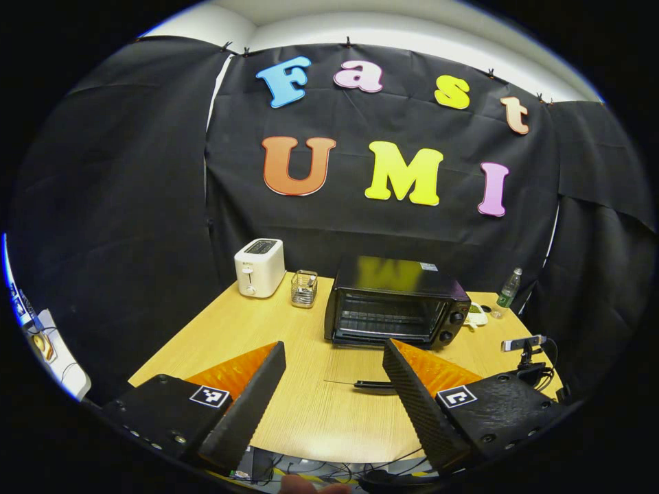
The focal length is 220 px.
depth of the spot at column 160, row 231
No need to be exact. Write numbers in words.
Sixty-four centimetres
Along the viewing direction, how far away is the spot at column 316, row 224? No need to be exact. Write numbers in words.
Eighty-eight centimetres
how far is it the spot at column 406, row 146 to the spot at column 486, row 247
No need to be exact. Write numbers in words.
Sixty-two centimetres
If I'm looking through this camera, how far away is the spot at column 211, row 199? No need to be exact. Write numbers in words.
Eighty-three centimetres
